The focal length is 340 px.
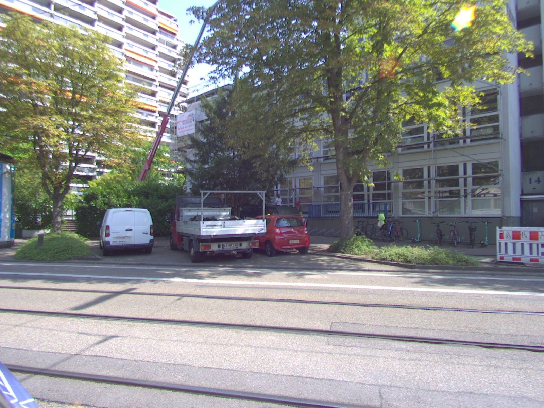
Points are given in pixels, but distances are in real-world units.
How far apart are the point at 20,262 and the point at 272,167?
10.8 m

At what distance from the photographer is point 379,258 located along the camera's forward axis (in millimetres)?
10100

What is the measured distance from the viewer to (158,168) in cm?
5705

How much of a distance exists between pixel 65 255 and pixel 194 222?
196 inches

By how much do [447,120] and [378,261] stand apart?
612cm

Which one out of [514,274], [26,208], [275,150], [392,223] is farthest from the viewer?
[26,208]

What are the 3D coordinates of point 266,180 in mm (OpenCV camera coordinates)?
(-266, -1163, 16796)

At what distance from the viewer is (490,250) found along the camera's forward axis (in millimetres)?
13783

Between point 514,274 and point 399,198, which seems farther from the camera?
point 399,198

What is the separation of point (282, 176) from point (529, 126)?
17861 millimetres

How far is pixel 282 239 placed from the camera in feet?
38.4

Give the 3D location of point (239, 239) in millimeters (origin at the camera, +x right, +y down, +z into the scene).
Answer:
(-1098, 1144, 11331)

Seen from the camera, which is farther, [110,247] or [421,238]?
[421,238]

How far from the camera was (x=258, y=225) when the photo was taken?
10448 millimetres

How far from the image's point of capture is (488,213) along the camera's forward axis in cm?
1771

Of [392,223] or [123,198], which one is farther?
[123,198]

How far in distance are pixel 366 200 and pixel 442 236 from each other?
6089 millimetres

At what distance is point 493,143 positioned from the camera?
690 inches

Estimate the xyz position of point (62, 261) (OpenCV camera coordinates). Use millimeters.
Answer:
(-6919, 1836, 11145)

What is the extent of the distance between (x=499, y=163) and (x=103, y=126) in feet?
62.4

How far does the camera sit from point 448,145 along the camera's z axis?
62.0ft

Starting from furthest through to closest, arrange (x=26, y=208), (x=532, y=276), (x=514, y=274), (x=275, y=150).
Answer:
(x=26, y=208)
(x=275, y=150)
(x=514, y=274)
(x=532, y=276)

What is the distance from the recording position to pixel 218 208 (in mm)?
13113
